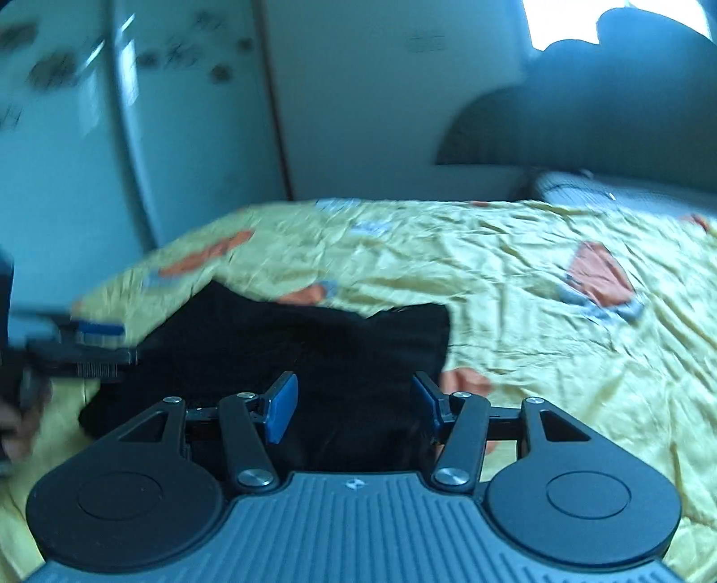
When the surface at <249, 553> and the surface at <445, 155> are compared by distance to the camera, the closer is the surface at <249, 553>.
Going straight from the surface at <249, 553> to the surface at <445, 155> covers 140 cm.
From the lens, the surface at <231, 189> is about 124 cm away.
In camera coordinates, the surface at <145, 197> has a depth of 86 cm.
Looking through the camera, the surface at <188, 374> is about 22 cm away.
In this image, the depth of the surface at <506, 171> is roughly 117 cm.
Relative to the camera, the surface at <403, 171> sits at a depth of 135 cm.
